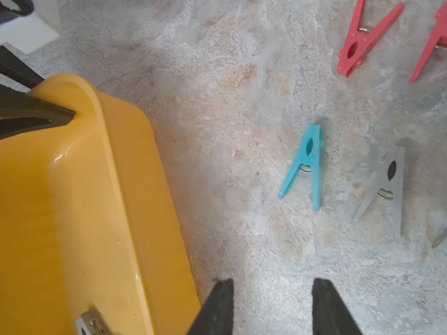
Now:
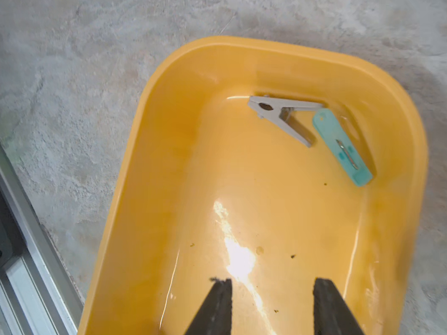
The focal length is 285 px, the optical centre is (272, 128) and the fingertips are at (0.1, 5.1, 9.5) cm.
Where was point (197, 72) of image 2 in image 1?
[10, 158]
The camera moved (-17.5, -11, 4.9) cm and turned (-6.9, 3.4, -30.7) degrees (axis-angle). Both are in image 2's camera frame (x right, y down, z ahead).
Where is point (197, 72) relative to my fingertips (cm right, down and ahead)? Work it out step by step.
In image 1: (10, 158)
Lens distortion: small
Without the rotation = (10, 158) rotated by (6.9, -3.4, 30.7) degrees = (3, -28)
Disparity in x = 3 - 197 = -194 px
Pixels from centre = 3 - 272 = -269 px
Depth = (focal length * move right - pixels from centre * move ahead) / disparity = (285 * (-17.5) - (-269) * 4.9) / (-194) = (-4987.5 - (-1318.1)) / (-194) = -3669.4 / (-194) = 18.9 cm
Right of the camera ≈ -5.0 cm
Down from the camera ≈ -3.4 cm
From the fingertips = (right, down, depth) - fingertips = (-5.0, -3.4, 18.9) - (0.1, 5.1, 9.5) = (-5.1, -8.5, 9.4) cm
Between the fingers? no
